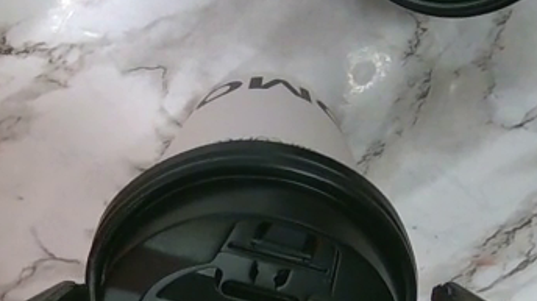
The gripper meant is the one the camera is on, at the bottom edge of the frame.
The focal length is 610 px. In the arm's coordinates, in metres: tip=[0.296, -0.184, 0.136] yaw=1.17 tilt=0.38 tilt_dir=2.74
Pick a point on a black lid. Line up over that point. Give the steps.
Black lid: at (253, 289)
Going straight down, the gripper lands at: (257, 286)
Offset right in the picture ≈ -0.001 m
Offset up in the picture ≈ 0.000 m
Picture right, in the arm's axes = (cos(yaw), sin(yaw)) = (cos(1.17), sin(1.17)) = (0.390, 0.921)
Picture up, in the arm's axes = (-sin(yaw), cos(yaw)) = (-0.921, 0.390)
Move = offset right · picture right + offset up · picture up = -0.001 · (0.390, 0.921) + 0.000 · (-0.921, 0.390) = (0.000, -0.001) m
Goal = tip + move = (0.296, -0.184) + (0.000, -0.001) = (0.296, -0.185) m
Distance to move = √(0.000² + (-0.001)²) = 0.001 m
Already lined up (within 0.02 m)? 0.001 < 0.02, so yes
